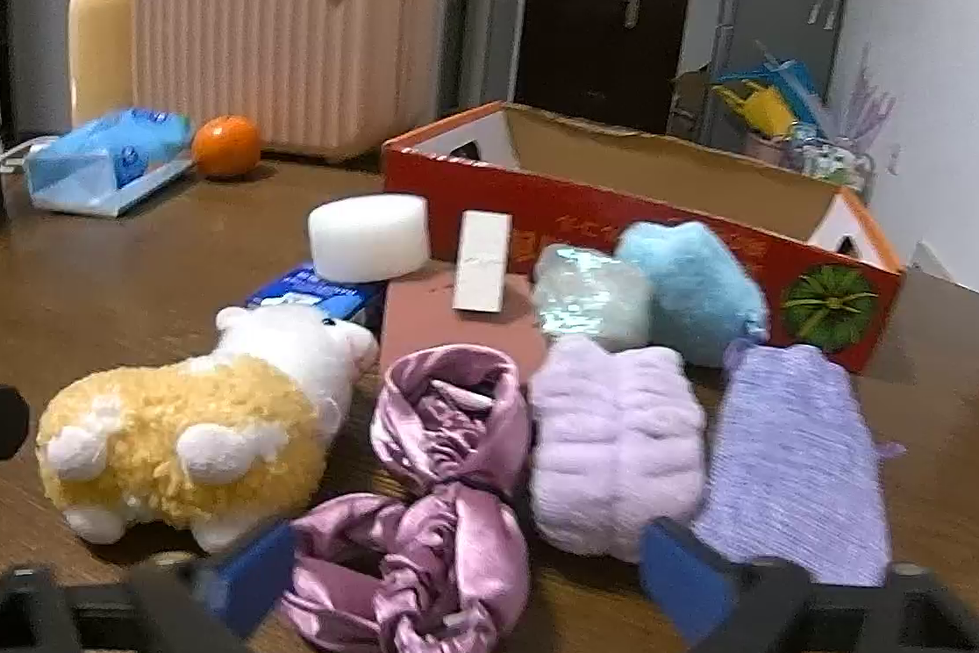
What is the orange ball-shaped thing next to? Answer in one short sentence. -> It is next to a clear and blue package on the table.
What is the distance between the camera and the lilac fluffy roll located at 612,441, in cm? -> 20.5cm
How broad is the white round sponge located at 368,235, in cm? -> 6.2cm
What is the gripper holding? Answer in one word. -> Nothing
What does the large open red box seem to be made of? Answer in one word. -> Cardboard
